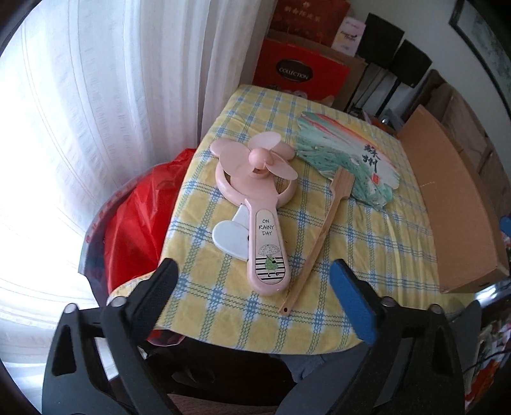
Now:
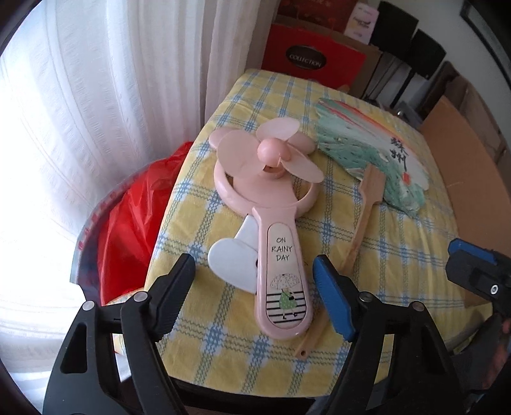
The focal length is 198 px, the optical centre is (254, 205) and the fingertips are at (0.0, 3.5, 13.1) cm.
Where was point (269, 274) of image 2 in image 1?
[257, 244]
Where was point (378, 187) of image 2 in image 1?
[346, 186]
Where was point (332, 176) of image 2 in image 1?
[308, 177]
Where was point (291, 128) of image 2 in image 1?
[274, 140]
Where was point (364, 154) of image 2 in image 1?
[337, 159]
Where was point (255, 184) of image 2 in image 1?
[247, 182]
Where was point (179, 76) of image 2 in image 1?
[182, 92]
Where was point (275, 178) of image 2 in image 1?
[262, 177]
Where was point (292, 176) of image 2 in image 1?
[275, 176]
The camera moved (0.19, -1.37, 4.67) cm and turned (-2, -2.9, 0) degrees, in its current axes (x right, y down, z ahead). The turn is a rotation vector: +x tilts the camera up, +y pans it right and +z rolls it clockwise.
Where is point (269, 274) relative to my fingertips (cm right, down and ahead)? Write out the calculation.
In image 1: (257, 244)
Lens distortion: small
Corrected for the turn = (257, 244) rotated by (2, 2.9, 0) degrees = (267, 237)
Disparity in y = 237 − 274 = -37 px
Pixels from centre = 237 − 205 = 32 px
Depth = (focal length × move down − pixels from centre × move ahead) / disparity = (198 × (-1.37) − 32 × 4.67) / (-37) = (-271.26 − 149.44) / (-37) = -420.7 / (-37) = 11.4 cm
Right of the camera = (x − centre x) × depth / focal length = (269 − 254) × 11.4 / 198 = 0.9 cm
Down from the camera = (y − centre y) × depth / focal length = (274 − 205) × 11.4 / 198 = 4.0 cm
Offset = (right, down, depth) − fingertips = (0.9, 4.0, 11.4) − (0.0, 3.5, 13.1) = (0.9, 0.5, -1.7) cm
Is that point where the fingertips would close? yes
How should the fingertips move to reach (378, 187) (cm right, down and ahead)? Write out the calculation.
In image 1: (346, 186)
Lens distortion: too large to triangulate
Depth ≈ 16.2 cm
Right of the camera ≈ 11.9 cm
Down from the camera ≈ -1.7 cm
Offset = (right, down, depth) − fingertips = (11.9, -1.7, 16.2) − (0.0, 3.5, 13.1) = (11.9, -5.2, 3.1) cm
Is that point where the fingertips would close? no
